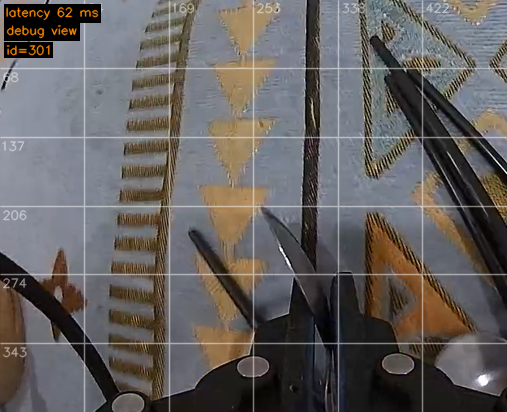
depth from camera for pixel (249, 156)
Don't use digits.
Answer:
Fifteen centimetres.
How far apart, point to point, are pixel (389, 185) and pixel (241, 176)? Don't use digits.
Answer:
Six centimetres.
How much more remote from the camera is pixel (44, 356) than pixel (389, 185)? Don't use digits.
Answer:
Five centimetres.
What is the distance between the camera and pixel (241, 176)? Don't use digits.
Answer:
Fifteen centimetres.
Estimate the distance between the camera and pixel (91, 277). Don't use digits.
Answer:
Eighteen centimetres.
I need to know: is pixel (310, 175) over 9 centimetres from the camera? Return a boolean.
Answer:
True
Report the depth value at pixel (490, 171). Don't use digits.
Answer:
Twelve centimetres.
